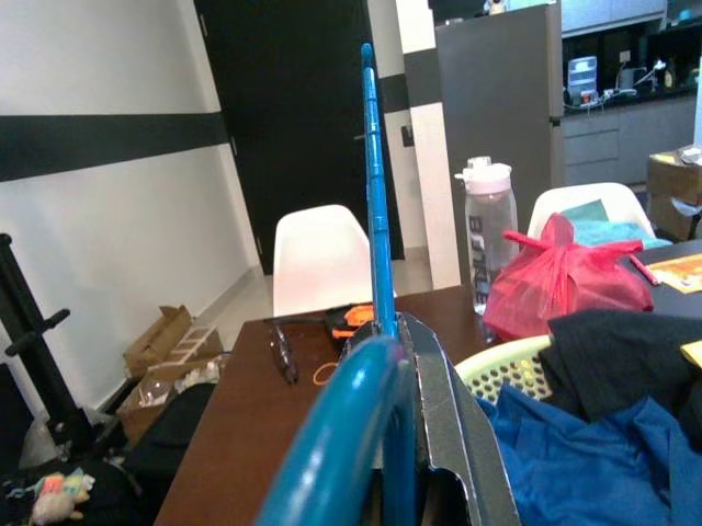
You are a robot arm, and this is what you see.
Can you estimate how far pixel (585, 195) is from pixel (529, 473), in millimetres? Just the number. 992
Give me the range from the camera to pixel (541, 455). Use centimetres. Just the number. 35.9
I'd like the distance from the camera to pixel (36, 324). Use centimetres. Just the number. 122.8
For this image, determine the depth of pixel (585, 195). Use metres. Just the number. 1.144
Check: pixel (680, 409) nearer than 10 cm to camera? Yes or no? no
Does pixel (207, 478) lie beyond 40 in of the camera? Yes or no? no
